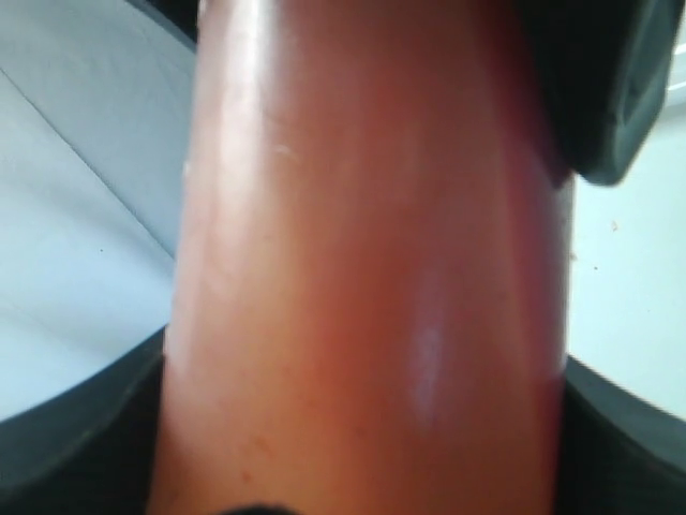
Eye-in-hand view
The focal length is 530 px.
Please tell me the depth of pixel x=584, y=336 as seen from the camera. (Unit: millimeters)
251 mm
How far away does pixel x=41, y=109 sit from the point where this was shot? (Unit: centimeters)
79.1 cm
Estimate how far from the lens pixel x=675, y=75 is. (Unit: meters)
0.186 m
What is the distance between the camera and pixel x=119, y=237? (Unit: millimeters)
821 mm
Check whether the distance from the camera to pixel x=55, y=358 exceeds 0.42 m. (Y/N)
Y
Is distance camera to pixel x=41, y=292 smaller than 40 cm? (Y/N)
N
